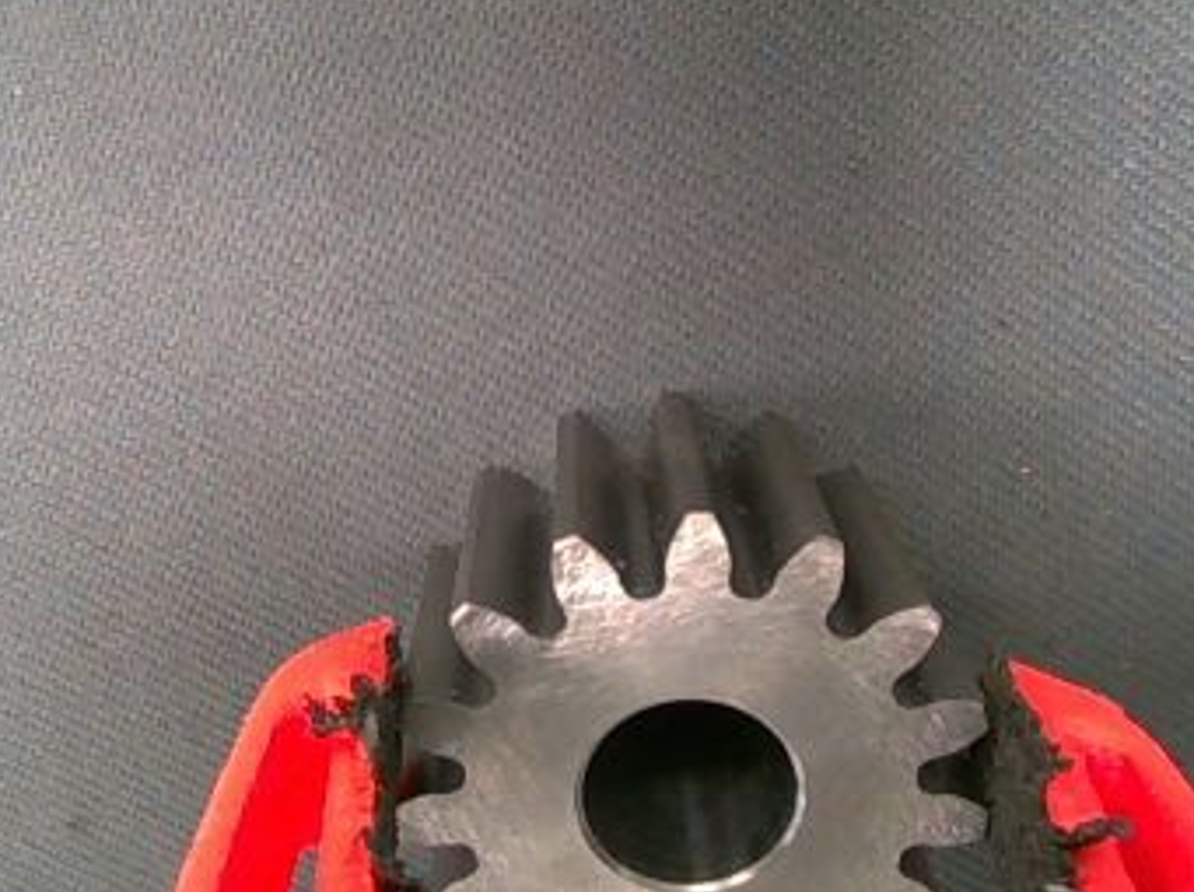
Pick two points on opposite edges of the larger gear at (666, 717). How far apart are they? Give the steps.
Physical size ~ 3.7 cm
Edges: (407, 717), (982, 717)
Size in the image = 982 - 407 = 575 px
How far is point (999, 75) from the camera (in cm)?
10.7
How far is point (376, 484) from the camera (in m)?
0.116
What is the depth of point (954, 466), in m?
0.116
